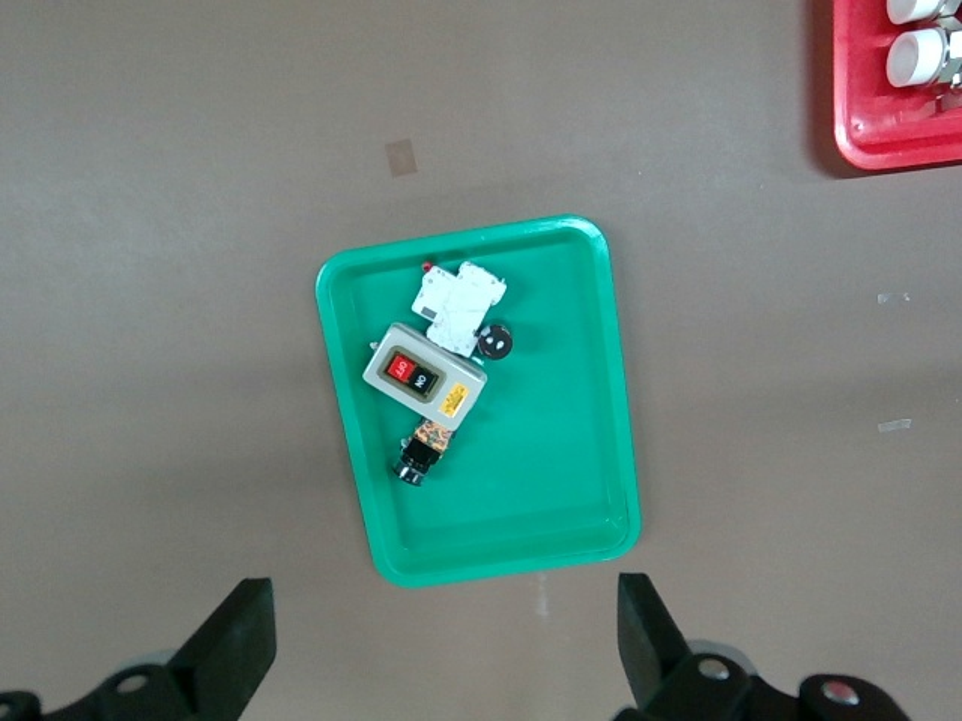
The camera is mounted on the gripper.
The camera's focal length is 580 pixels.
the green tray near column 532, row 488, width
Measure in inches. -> about 10.2 inches
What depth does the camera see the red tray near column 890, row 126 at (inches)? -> about 20.2 inches
